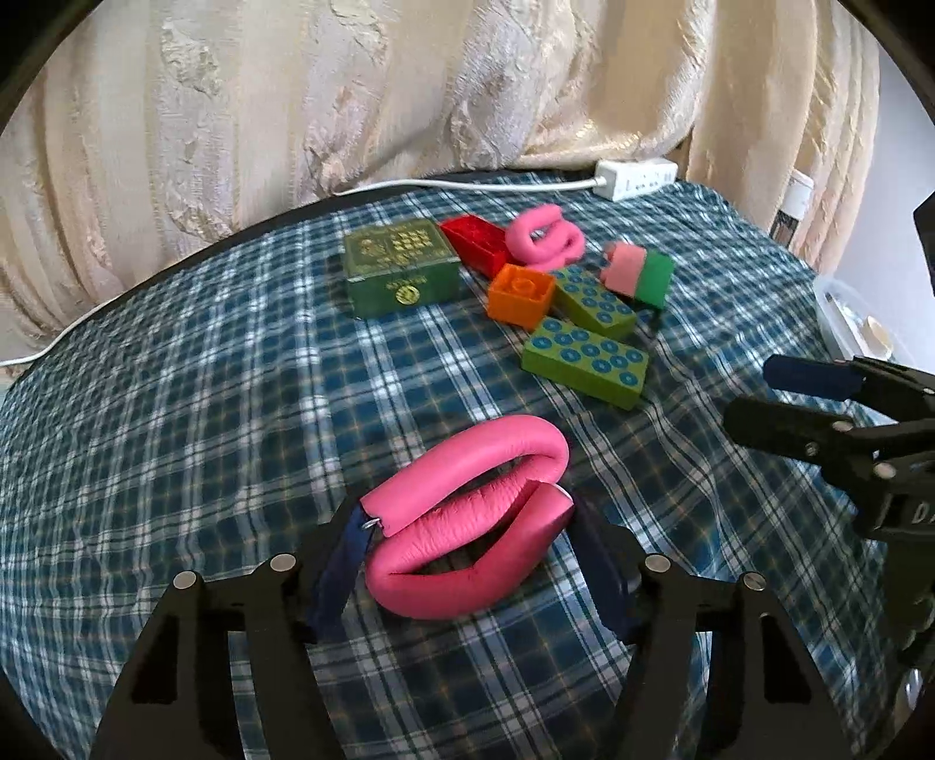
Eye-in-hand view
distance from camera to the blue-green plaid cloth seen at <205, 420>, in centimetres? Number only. 16.2
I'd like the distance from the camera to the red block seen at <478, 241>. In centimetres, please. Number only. 23.0
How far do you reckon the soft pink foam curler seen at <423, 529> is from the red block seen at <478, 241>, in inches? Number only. 7.6
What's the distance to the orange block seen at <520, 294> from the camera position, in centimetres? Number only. 19.2
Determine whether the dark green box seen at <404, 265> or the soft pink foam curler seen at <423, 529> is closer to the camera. soft pink foam curler
